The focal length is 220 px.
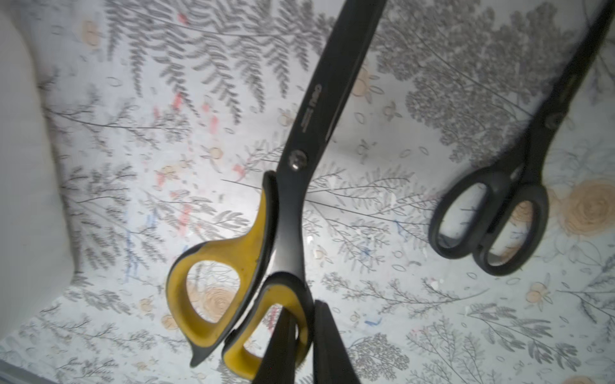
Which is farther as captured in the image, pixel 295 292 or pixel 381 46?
pixel 381 46

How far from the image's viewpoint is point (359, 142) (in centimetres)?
14.9

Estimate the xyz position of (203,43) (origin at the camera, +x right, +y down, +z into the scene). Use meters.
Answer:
(-0.065, -0.090, 0.141)

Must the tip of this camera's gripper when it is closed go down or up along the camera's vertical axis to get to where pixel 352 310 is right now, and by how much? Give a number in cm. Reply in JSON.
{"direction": "down", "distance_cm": 4.4}

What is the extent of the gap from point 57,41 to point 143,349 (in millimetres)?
255

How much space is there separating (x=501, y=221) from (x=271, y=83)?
6.99 inches

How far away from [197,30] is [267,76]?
52 mm

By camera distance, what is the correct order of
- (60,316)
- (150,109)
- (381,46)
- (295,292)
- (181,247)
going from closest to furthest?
(295,292) < (381,46) < (150,109) < (181,247) < (60,316)

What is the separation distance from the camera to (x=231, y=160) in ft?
0.524

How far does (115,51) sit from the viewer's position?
0.146 metres

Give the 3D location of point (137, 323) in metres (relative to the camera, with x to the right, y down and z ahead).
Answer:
(-0.162, 0.120, 0.210)

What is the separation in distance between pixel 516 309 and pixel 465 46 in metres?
0.189

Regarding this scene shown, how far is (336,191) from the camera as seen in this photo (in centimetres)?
15.9

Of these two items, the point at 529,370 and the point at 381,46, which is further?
the point at 529,370

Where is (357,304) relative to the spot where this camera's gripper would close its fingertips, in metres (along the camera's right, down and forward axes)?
(0.045, 0.039, 0.088)

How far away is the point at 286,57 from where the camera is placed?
0.139 m

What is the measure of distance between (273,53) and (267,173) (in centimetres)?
9.9

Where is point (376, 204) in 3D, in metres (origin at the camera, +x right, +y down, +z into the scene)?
(0.053, 0.008, 0.159)

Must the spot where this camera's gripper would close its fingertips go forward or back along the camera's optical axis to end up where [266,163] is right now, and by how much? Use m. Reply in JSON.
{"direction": "forward", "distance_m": 0.063}

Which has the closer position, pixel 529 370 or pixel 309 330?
pixel 309 330

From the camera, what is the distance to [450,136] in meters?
0.143

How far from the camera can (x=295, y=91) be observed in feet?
0.472

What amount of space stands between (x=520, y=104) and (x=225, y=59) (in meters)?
0.190

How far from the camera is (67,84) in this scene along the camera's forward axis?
0.154 metres

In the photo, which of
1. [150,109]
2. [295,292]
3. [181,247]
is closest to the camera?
[295,292]

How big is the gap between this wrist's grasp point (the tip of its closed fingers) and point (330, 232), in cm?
7.9

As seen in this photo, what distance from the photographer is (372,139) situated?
0.148 metres
